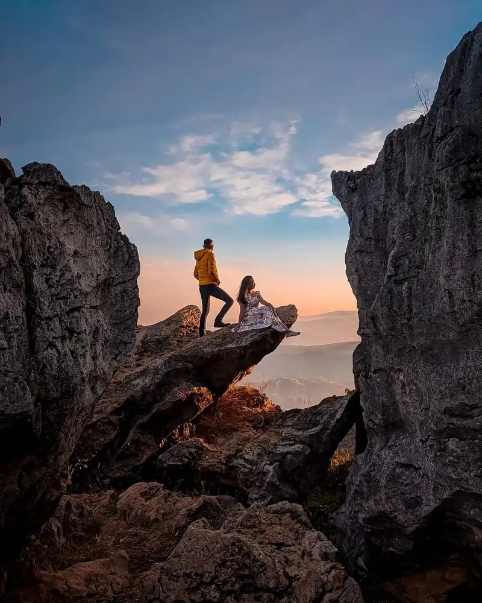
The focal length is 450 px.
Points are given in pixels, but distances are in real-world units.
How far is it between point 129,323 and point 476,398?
18.0 feet

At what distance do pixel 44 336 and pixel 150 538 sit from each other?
4448 mm

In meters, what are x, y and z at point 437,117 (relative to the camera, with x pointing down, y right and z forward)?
(-3.14, 3.35, 7.67)

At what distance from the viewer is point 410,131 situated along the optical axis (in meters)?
8.63

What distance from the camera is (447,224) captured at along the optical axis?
278 inches

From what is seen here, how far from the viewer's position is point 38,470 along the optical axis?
5.66m

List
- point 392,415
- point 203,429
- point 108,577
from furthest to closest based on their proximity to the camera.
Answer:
point 203,429 > point 392,415 > point 108,577

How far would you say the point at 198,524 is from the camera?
21.1ft

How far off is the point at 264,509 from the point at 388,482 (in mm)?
2309

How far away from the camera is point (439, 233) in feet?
24.2

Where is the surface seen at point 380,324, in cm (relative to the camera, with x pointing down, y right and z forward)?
(42, 259, 834)

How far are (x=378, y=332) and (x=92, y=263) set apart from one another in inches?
209

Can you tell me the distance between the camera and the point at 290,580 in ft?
17.6

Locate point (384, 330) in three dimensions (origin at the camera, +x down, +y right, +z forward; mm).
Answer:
(527, 2649, 8266)

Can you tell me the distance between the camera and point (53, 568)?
646cm

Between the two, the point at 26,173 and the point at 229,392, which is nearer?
the point at 26,173

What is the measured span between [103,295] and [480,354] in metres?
5.85

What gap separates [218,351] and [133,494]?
449 cm

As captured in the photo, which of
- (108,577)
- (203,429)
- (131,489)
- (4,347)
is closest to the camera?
(4,347)

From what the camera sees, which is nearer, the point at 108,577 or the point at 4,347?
the point at 4,347

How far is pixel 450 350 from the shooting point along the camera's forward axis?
713 centimetres

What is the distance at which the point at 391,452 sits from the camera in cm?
804

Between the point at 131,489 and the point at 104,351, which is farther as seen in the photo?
the point at 131,489
